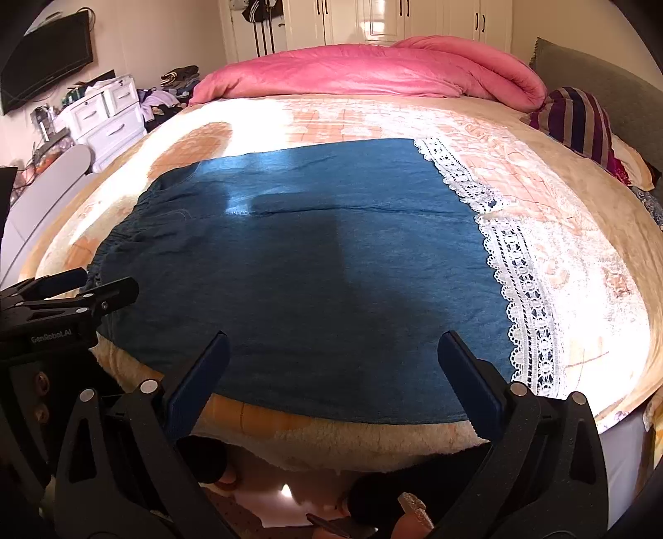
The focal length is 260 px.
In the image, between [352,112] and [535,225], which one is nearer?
[535,225]

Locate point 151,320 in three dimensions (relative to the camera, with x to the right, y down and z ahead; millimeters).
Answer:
(-162, 50, 186)

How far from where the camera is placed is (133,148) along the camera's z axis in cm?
55.9

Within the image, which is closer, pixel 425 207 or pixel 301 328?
pixel 301 328

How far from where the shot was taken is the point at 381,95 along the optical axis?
705 mm

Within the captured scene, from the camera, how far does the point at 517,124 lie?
2.012ft

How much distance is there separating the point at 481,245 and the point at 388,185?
13.7 centimetres

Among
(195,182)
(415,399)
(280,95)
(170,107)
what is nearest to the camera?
(415,399)

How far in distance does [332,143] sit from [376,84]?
1.774 ft

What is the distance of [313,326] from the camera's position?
0.18 m

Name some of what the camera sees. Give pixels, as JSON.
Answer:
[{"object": "lace hem", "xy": [518, 282]}]

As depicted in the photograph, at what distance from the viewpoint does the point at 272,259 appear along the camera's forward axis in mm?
224

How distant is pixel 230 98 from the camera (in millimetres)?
811

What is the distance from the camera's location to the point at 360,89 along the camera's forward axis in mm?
709

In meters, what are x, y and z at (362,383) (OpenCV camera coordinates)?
(0.021, 0.079, 0.158)

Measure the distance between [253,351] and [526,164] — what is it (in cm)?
52.7

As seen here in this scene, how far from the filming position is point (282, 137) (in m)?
0.44

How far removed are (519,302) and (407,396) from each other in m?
0.13
